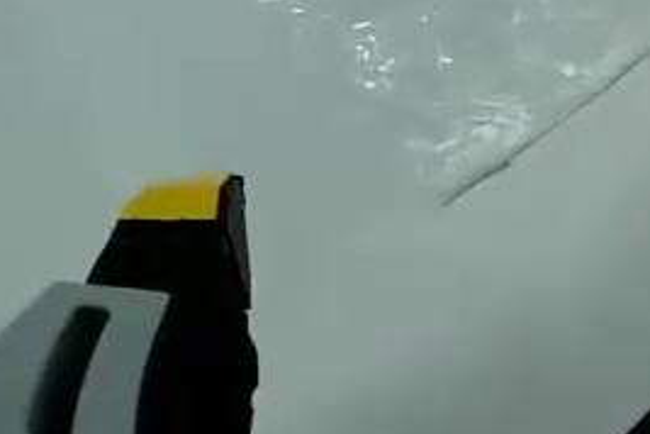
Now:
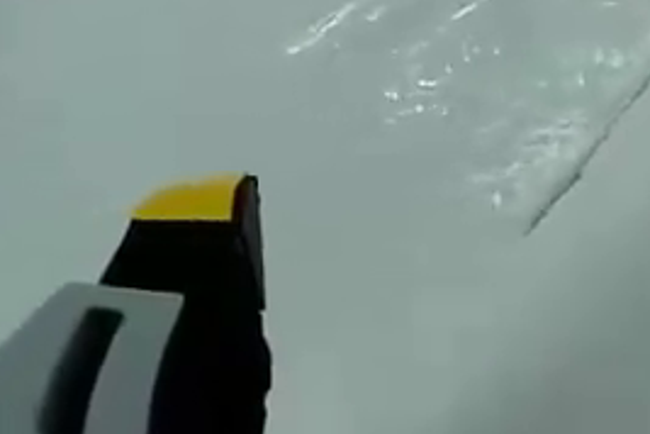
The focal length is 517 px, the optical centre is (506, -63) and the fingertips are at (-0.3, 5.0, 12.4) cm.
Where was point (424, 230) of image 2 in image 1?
[351, 183]
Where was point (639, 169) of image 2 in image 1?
[570, 168]
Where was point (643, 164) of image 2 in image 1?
[576, 165]
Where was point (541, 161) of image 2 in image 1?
[477, 143]
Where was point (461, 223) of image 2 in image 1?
[390, 186]
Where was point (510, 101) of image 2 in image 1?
[462, 86]
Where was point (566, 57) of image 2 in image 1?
[525, 58]
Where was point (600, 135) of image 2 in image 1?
[541, 131]
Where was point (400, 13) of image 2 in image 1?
out of view
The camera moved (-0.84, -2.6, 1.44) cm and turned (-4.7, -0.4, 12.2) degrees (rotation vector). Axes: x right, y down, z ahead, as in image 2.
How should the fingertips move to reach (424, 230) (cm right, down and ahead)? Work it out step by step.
Match in image 1: (351, 183)
Lens distortion: too large to triangulate
Estimated depth ≈ 20.4 cm
Right of the camera ≈ -3.7 cm
Down from the camera ≈ 13.2 cm
From the fingertips = (right, down, depth) − fingertips = (-3.7, 13.2, 20.4) − (-0.3, 5.0, 12.4) = (-3.4, 8.2, 8.0) cm
Would the fingertips close on that exact spot? no
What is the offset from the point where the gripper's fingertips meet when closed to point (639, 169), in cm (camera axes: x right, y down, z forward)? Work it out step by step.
Match in image 1: (570, 168)
Lens distortion: too large to triangulate
Estimated depth ≈ 21.5 cm
Right of the camera ≈ 6.1 cm
Down from the camera ≈ 10.6 cm
From the fingertips = (right, down, depth) − fingertips = (6.1, 10.6, 21.5) − (-0.3, 5.0, 12.4) = (6.4, 5.6, 9.1) cm
Would the fingertips close on that exact spot? no
